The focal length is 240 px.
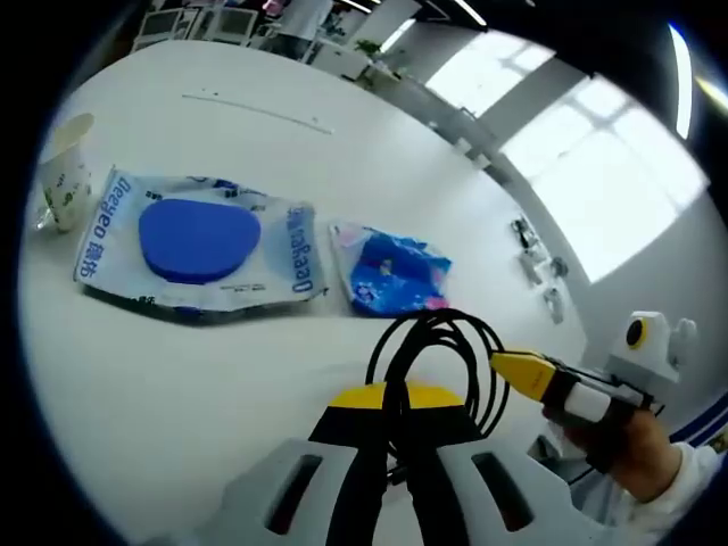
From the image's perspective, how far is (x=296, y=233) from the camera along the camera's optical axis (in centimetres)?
19.0

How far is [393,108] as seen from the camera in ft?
2.61

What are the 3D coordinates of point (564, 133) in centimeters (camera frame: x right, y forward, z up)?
(183.3, 163.3, 150.9)

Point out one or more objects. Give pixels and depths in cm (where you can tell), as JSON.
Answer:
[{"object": "white table", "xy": [228, 125], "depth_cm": 22.2}, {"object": "blue packet", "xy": [393, 273], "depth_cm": 25.0}, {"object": "coiled black cable", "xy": [438, 358]}, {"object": "white wipes pack", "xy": [199, 245], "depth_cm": 13.6}, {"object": "paper cup", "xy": [66, 171]}]

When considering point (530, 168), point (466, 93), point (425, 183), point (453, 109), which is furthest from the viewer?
point (466, 93)

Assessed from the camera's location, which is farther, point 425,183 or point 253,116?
point 425,183

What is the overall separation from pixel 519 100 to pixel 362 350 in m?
3.24

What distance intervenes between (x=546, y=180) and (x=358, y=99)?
2.13 meters

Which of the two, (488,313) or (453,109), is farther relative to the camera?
(453,109)

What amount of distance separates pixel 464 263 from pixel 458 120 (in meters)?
2.16

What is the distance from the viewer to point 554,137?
1732 millimetres

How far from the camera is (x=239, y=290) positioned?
0.14 metres

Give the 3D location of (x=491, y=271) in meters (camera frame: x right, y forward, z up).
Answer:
(0.216, 0.465, 0.018)

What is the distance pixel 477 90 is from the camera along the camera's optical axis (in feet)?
8.06

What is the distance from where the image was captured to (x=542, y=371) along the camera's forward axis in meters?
0.13

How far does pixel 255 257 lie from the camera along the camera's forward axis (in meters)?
0.17

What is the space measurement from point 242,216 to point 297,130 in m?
0.23

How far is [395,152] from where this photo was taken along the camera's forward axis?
48.5 centimetres
